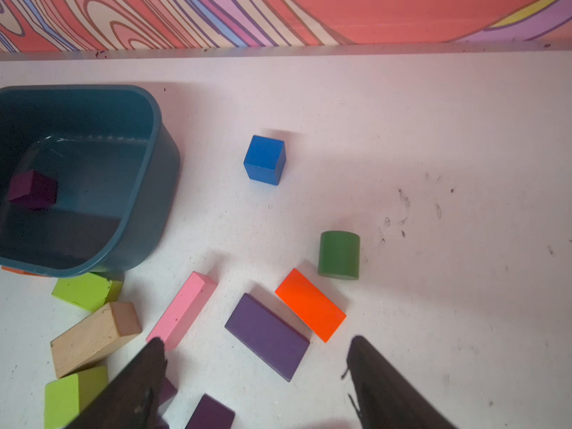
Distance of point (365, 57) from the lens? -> around 27.7 cm
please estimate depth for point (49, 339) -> around 20.8 cm
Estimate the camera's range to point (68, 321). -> around 21.1 cm
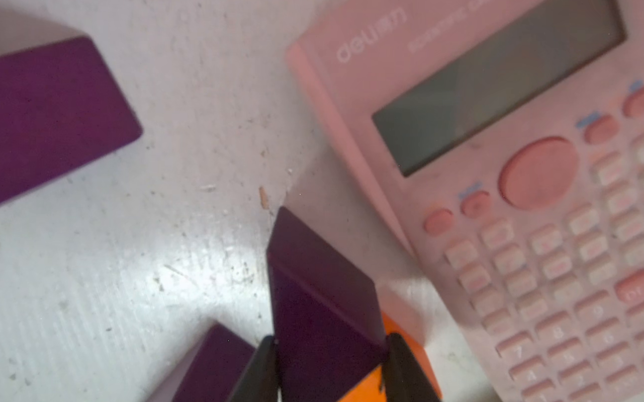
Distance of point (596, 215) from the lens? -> around 9.4 cm
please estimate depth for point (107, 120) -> around 9.2 cm
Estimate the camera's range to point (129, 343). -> around 12.9 cm
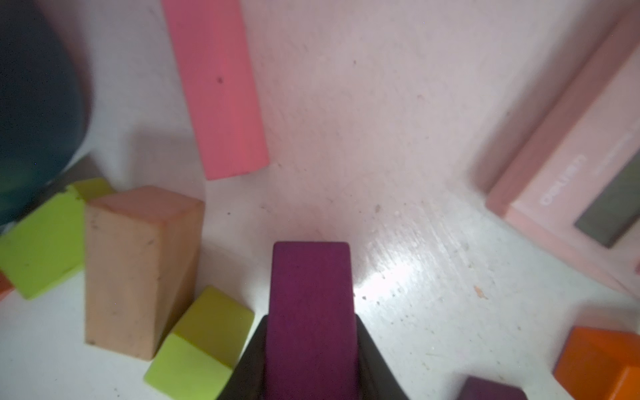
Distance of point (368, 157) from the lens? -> around 9.5 cm
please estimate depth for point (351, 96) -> around 9.0 cm
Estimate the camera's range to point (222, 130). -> around 7.0 cm
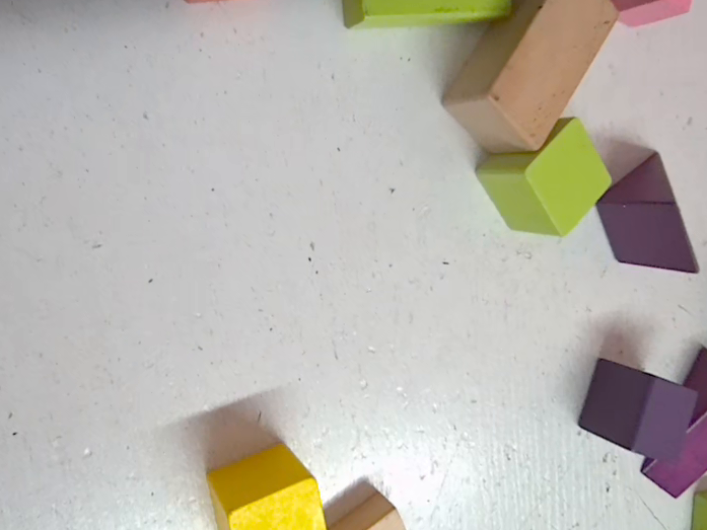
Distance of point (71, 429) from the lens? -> around 20.7 cm
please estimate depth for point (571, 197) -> around 24.3 cm
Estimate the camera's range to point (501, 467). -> around 28.0 cm
